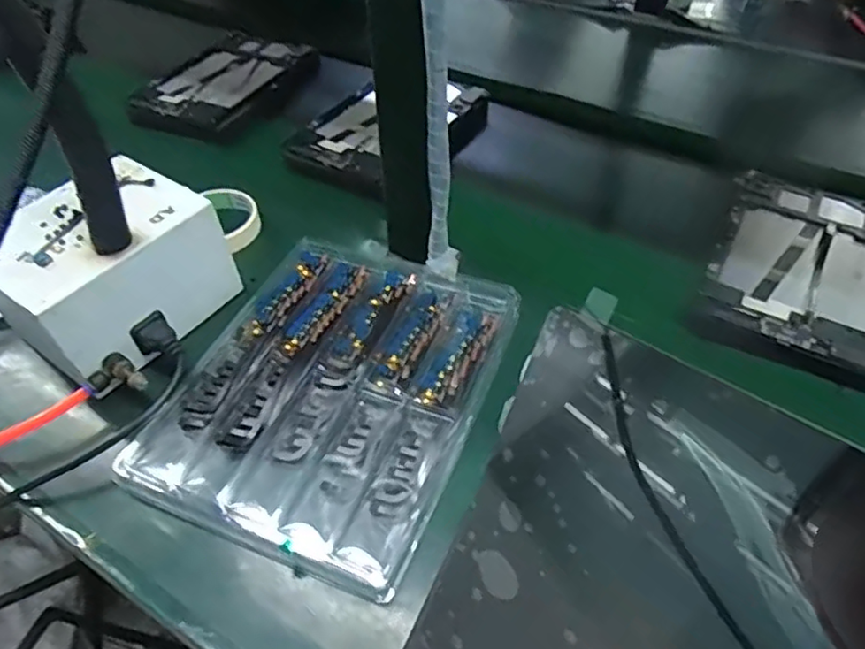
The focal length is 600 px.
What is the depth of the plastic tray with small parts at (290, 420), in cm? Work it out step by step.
Endpoints: (390, 257), (259, 554)
Real size ≈ 26.3 cm
Size in pixels = sqrt((390 - 259)^2 + (554 - 257)^2) = 325 px
Depth = focal length * real size / size in pixels = 600 * 26.3 / 325 = 48.6 cm
